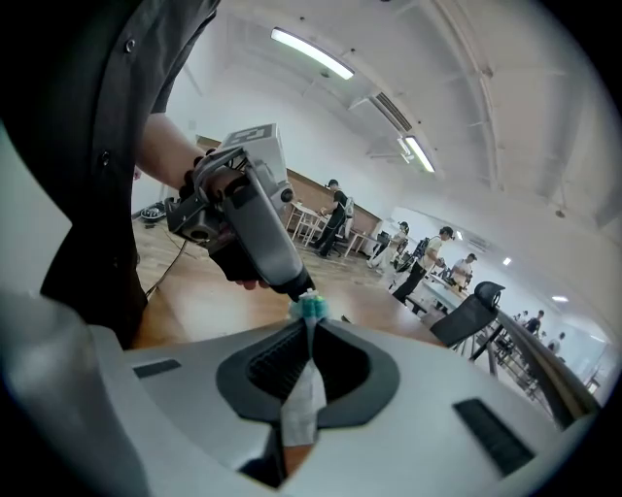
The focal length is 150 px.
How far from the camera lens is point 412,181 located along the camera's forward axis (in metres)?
3.99

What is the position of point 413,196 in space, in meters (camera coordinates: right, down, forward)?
(3.144, -1.460, 3.835)

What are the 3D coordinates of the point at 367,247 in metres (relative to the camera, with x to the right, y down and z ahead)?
(1.933, 0.101, 4.779)

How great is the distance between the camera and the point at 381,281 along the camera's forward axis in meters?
3.27

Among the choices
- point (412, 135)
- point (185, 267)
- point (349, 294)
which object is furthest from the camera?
point (412, 135)

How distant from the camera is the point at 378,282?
121.15 inches

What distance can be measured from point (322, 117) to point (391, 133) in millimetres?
1552

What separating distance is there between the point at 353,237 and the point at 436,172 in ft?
9.38

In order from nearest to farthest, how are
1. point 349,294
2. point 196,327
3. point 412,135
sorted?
point 196,327
point 349,294
point 412,135

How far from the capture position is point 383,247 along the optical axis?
13.712ft

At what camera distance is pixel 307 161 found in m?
3.04

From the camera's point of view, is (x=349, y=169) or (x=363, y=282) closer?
(x=363, y=282)

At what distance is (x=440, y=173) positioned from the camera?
9.177 feet

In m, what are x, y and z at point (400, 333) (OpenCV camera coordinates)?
(0.342, 0.341, 0.454)

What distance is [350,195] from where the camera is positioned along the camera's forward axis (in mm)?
3774

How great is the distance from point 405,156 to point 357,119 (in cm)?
141.2

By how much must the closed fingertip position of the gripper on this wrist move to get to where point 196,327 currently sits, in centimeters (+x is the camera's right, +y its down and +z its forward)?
(-20.5, 10.2, 10.2)

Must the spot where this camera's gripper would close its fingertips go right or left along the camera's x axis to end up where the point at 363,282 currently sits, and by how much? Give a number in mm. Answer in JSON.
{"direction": "right", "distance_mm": 1052}

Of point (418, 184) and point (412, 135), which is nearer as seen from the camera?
point (412, 135)

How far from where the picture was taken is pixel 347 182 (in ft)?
11.74

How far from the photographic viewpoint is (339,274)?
2.66m

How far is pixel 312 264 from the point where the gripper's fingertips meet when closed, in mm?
2449

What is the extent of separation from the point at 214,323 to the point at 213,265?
0.650 ft

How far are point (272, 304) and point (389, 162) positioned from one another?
15.677 ft

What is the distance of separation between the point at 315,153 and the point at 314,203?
46.43 inches

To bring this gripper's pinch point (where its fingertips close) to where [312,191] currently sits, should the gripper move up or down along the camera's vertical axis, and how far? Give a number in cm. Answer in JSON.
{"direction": "up", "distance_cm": 132.9}

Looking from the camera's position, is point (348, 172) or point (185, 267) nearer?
point (185, 267)
